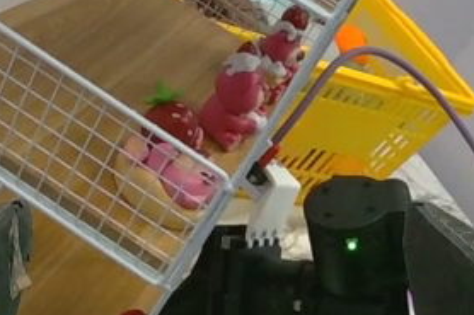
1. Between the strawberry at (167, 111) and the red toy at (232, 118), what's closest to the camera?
the strawberry
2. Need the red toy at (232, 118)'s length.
64 mm
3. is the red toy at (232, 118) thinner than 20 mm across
no
